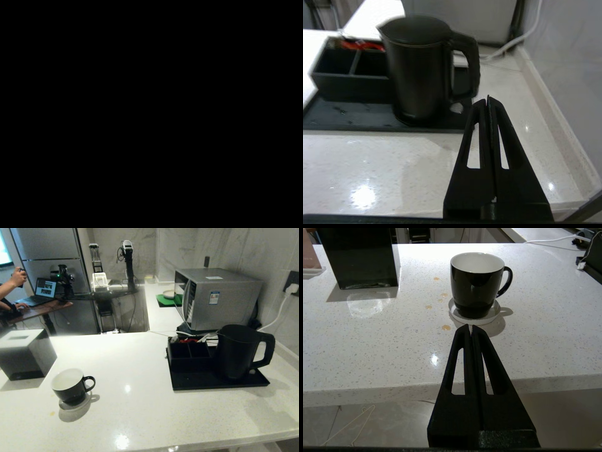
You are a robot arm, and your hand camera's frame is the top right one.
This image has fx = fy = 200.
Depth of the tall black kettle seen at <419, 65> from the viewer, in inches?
Around 12.7 inches.
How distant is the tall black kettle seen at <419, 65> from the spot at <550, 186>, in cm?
Best guess: 31.4 centimetres.
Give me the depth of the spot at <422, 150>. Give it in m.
Looks like 0.386 metres.
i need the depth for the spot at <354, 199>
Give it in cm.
It's 32.0 centimetres away.
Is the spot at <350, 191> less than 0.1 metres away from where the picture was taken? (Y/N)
N
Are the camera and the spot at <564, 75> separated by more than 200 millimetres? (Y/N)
Y
